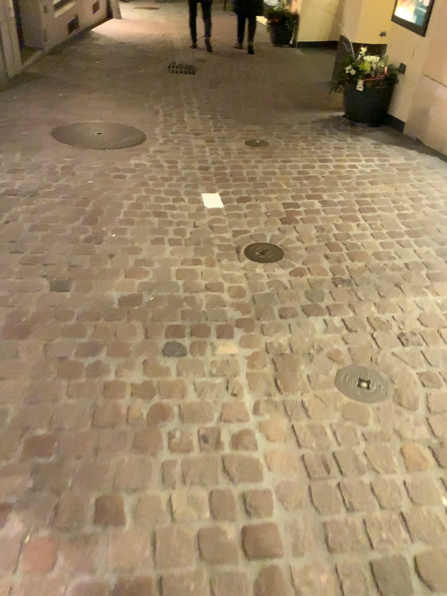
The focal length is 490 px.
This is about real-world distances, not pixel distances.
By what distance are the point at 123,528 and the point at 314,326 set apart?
109cm

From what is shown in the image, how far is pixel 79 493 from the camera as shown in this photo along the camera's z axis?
1.33 meters

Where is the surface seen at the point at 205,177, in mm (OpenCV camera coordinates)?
(-120, -775, 3324)

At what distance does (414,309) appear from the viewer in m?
2.13

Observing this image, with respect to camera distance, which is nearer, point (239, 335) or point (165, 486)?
point (165, 486)

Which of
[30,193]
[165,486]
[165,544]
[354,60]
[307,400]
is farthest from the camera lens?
[354,60]

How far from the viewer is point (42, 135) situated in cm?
379

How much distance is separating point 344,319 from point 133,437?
1.02m

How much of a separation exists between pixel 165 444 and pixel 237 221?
1.59 meters

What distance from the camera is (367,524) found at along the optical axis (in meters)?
1.31

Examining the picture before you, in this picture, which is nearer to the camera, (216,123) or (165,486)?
(165,486)

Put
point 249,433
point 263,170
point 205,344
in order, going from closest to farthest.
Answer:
point 249,433 < point 205,344 < point 263,170

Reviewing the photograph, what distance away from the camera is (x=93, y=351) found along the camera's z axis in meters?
1.81

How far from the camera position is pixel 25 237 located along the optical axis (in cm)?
246

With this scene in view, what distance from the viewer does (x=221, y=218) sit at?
2.80m

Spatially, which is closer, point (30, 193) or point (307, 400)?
point (307, 400)

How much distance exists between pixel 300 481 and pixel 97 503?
563mm

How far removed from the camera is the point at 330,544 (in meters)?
1.26

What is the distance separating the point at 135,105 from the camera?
4.78 m

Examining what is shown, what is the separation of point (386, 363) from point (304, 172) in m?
1.97

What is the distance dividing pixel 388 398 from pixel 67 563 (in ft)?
3.67

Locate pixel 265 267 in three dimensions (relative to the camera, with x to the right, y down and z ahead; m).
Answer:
(0.21, -0.12, 2.39)

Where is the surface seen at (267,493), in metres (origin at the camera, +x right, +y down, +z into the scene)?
(0.13, 0.56, 1.37)
